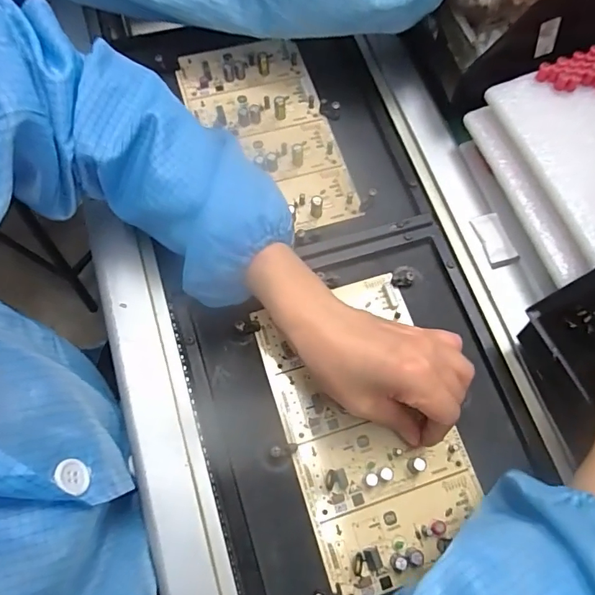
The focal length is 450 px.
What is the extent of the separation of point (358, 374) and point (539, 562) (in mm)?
130

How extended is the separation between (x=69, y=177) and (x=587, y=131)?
372 mm

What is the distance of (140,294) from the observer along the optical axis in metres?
0.375

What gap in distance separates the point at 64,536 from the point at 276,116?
1.236 ft

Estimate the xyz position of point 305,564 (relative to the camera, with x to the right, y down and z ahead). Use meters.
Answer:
(0.006, 0.188, 0.303)

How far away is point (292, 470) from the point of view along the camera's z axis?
1.066 ft

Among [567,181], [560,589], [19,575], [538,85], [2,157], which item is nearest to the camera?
[560,589]

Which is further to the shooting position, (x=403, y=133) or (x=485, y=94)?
(x=403, y=133)

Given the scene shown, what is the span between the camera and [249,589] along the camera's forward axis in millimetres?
300

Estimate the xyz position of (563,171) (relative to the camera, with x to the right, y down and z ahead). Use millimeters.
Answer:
(198, -91, 330)

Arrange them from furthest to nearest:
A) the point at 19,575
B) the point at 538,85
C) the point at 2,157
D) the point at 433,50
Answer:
the point at 433,50
the point at 538,85
the point at 2,157
the point at 19,575

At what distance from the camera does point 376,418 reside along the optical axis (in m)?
0.290

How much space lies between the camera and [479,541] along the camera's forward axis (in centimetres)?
21.3

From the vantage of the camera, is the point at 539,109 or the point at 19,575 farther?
the point at 539,109

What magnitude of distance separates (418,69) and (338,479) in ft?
1.237

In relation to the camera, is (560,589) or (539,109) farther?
(539,109)

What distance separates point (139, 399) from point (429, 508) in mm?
226

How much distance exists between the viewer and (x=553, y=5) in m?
0.346

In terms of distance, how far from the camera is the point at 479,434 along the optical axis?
13.06 inches

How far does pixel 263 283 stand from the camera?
29.2cm

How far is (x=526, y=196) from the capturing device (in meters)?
0.350

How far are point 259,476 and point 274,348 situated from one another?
0.098 meters

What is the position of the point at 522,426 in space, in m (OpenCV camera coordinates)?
(0.175, 0.102, 0.333)
